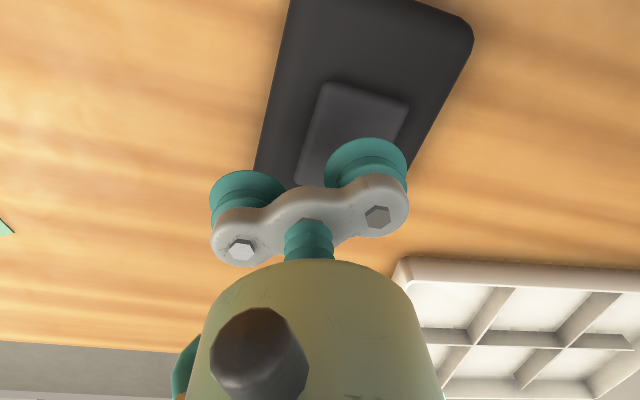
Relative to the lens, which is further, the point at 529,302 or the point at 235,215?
the point at 529,302

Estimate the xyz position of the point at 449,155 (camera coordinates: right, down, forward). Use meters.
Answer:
(0.085, -0.029, 0.219)

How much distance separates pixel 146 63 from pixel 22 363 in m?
2.22

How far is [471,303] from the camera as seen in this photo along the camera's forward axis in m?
0.31

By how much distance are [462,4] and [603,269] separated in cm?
26.8

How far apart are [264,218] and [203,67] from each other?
0.366 ft

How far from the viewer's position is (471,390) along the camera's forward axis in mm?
389

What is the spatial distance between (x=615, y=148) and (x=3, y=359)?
2.38 m

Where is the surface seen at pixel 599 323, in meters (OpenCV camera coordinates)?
(0.292, 0.129, 0.347)

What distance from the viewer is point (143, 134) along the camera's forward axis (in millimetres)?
200

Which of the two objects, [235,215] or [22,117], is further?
[22,117]

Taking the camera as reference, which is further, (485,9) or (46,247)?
(46,247)

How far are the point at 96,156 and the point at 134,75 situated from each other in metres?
0.06

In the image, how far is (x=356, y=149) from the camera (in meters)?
0.12

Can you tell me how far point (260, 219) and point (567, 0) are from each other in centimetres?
18.9

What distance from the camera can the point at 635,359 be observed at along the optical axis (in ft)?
1.19

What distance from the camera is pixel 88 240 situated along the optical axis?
248mm

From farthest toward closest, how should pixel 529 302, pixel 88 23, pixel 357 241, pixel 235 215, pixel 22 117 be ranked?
pixel 529 302
pixel 357 241
pixel 22 117
pixel 88 23
pixel 235 215

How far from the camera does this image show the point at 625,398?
947 millimetres

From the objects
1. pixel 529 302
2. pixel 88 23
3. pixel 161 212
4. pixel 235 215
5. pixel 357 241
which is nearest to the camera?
pixel 235 215

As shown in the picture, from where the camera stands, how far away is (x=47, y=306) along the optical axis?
29.1cm

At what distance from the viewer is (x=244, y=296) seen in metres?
0.07

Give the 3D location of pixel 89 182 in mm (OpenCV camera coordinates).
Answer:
(-151, -11, 218)
